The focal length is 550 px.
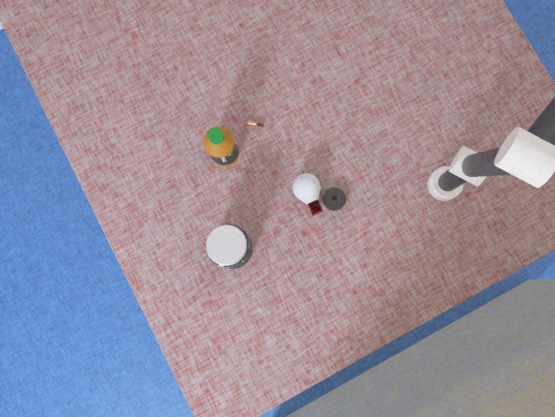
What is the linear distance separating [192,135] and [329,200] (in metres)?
0.33

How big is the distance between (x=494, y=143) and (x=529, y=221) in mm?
181

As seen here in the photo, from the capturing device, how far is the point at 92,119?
1.20m

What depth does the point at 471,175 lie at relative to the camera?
922mm

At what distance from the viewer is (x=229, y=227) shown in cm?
103.9

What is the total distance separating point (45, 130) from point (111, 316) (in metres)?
0.71

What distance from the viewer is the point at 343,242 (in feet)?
3.75

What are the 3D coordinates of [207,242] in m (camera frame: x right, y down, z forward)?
(-0.131, 0.063, 1.037)

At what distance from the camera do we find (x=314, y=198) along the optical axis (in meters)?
1.11

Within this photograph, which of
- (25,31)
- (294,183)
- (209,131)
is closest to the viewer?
(209,131)

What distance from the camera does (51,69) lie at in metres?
1.22

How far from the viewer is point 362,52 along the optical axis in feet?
3.94

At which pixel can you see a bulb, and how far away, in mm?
(308, 191), 1106 mm

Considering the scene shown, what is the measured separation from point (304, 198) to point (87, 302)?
1.11 m

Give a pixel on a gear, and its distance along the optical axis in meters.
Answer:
(336, 194), 1.140 meters

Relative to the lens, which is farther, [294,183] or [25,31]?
[25,31]

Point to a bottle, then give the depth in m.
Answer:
[221, 146], 1.062 m

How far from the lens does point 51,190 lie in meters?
1.97

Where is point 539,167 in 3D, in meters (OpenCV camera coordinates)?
(0.304, -0.047, 0.623)

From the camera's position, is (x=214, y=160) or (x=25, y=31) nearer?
(x=214, y=160)

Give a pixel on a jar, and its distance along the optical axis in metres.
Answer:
(229, 246), 1.034 metres
